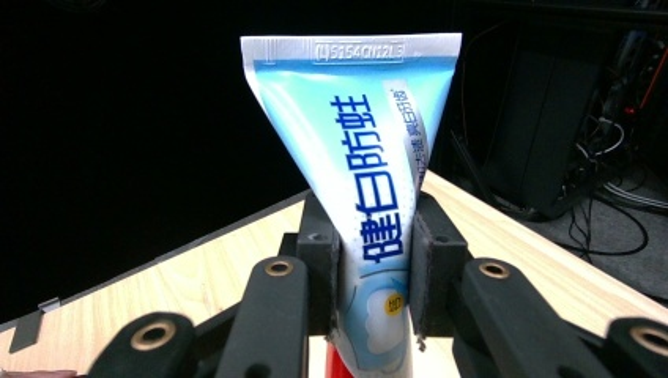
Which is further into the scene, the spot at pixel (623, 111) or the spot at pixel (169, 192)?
The spot at pixel (623, 111)
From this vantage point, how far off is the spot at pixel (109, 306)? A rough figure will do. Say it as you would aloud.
Thirty-six centimetres
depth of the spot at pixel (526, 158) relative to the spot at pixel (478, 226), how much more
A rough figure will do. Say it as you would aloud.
Seventy-nine centimetres
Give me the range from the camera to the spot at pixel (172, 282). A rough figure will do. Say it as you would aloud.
Thirty-eight centimetres
